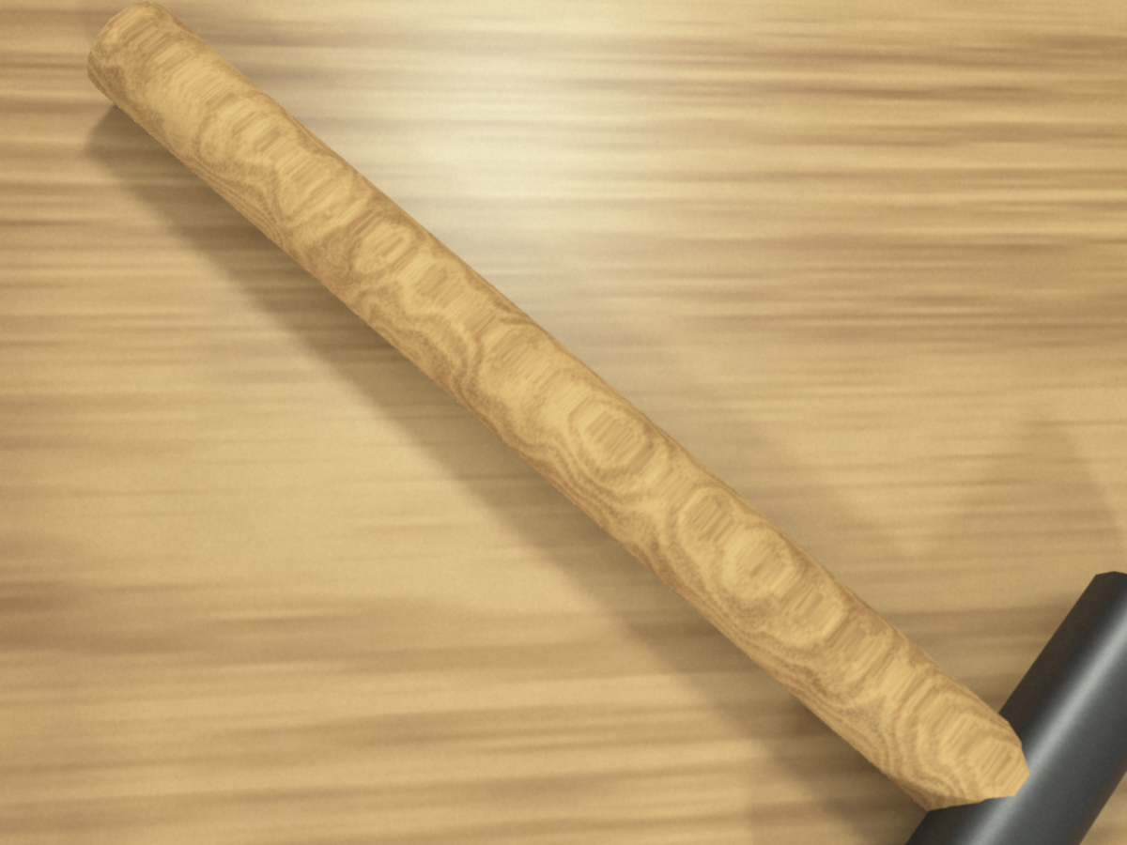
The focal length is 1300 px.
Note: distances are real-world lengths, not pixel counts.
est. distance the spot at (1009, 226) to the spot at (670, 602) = 138 millimetres
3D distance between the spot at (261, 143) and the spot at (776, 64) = 141 millimetres
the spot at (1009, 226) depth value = 336 millimetres
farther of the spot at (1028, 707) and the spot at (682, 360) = the spot at (682, 360)
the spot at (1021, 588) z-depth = 298 millimetres
